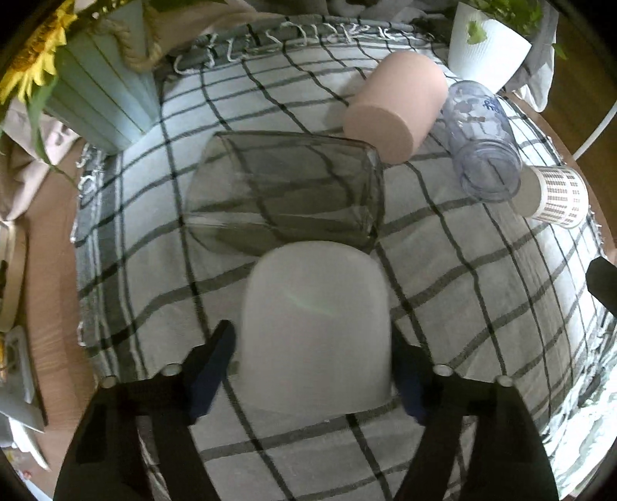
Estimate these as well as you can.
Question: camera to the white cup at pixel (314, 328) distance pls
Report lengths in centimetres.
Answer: 8.1

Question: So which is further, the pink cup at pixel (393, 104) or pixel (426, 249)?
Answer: pixel (426, 249)

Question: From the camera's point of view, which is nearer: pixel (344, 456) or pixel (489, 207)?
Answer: pixel (344, 456)

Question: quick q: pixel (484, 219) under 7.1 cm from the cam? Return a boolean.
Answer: False

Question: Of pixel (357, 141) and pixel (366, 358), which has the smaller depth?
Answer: pixel (366, 358)

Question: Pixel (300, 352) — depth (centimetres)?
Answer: 7.8

